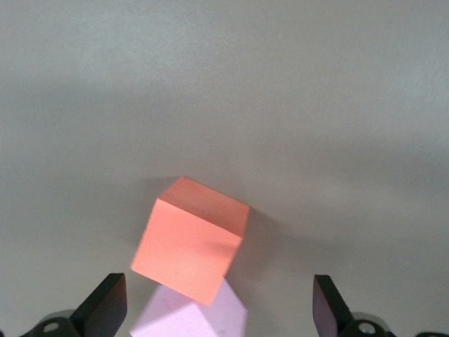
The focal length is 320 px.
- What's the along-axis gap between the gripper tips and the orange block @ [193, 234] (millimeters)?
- 49 mm
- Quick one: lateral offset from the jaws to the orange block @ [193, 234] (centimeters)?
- 2.0 cm to the left
